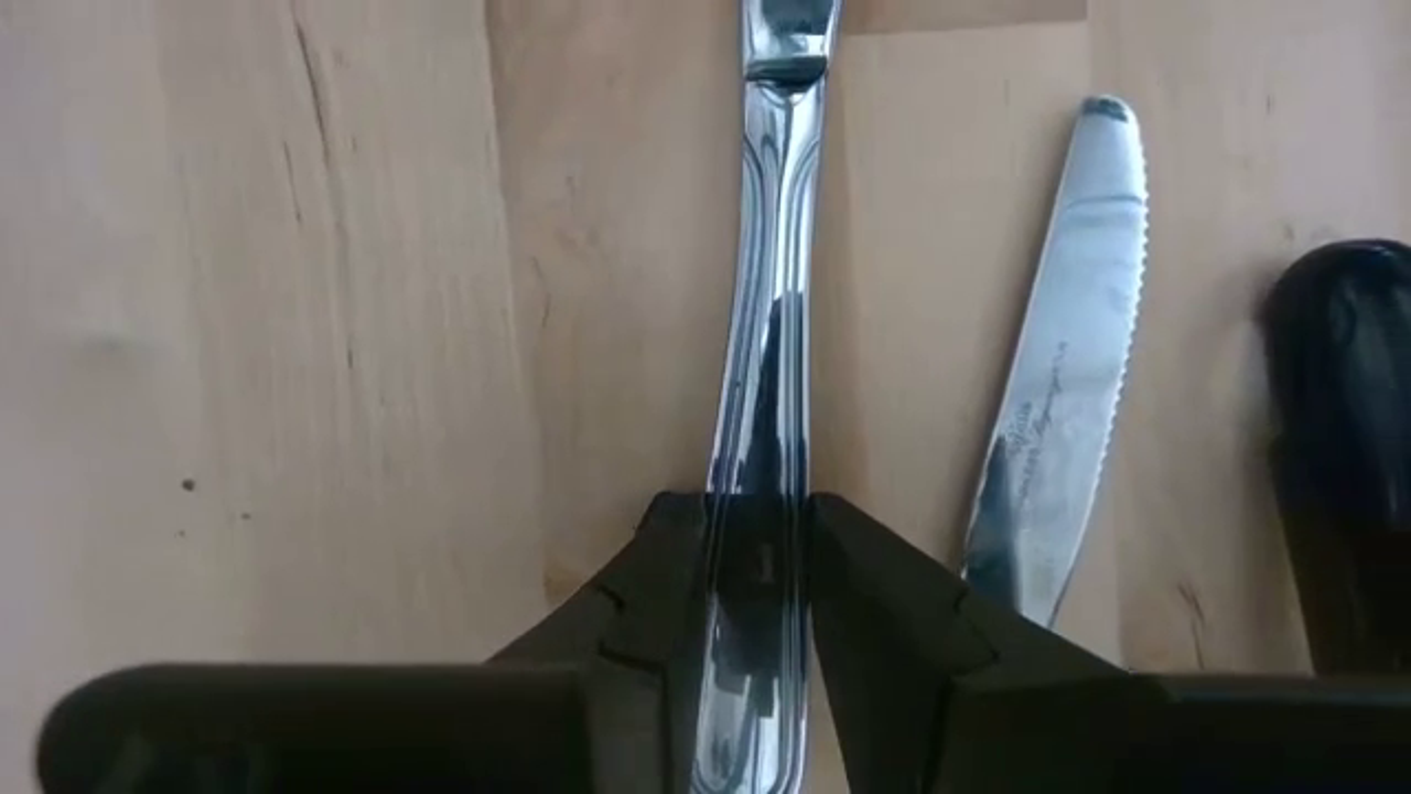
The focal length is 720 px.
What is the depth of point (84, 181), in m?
0.092
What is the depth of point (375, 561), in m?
0.099
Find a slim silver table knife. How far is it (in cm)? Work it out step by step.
Position in the image: (1046, 455)
Endpoints: (1018, 346), (1123, 372)
Size in the image = sqrt((1123 - 1018)^2 + (372 - 346)^2) = 108 px
Real size: about 1.6 cm
Distance from the camera = focal length * real size / size in the image = 720 * 1.6 / 108 = 10.7 cm
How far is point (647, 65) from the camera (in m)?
0.095
